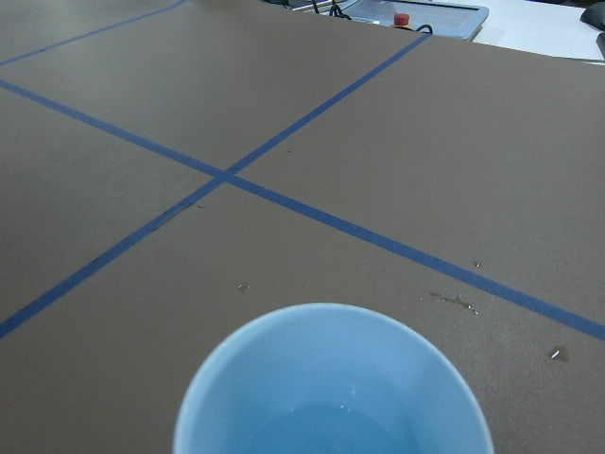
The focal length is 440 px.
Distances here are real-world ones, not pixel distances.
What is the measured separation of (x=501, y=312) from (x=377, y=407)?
121 mm

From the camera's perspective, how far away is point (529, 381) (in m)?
0.206

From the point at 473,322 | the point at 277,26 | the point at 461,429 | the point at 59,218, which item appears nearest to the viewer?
the point at 461,429

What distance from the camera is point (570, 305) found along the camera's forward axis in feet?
0.788

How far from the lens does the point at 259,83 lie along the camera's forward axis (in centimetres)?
47.3

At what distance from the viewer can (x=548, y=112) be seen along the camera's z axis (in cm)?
41.3

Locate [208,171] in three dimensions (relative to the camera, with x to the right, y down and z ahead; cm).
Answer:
(-7.5, -4.3, 34.6)

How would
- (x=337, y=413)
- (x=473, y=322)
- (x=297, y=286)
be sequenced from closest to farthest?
1. (x=337, y=413)
2. (x=473, y=322)
3. (x=297, y=286)

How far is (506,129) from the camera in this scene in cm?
38.9

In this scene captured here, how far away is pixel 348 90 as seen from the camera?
0.457 m

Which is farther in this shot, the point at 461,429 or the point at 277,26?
the point at 277,26

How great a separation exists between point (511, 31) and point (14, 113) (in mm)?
877

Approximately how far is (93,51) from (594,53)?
82.3 cm

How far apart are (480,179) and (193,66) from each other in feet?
1.166

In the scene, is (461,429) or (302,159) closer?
(461,429)

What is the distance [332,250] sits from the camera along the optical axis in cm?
27.6

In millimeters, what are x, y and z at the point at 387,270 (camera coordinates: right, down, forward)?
(51, 27, 261)

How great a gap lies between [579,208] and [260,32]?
46.7 centimetres

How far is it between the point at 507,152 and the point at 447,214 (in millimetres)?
105

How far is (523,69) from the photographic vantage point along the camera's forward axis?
49.2cm

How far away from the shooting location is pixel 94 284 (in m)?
0.257

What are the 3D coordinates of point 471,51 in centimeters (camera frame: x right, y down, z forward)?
(20.7, -21.4, 53.6)

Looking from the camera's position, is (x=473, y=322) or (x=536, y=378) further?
(x=473, y=322)
